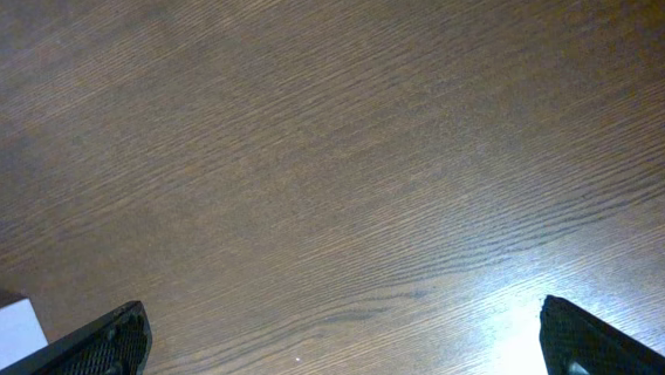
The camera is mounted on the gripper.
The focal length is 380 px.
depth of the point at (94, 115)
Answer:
Around 0.329m.
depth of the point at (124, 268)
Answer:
Around 0.338m.
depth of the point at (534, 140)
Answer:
Around 0.307m.
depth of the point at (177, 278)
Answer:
Around 0.335m.
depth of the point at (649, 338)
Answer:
Around 0.314m.
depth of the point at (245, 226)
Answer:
Around 0.328m.
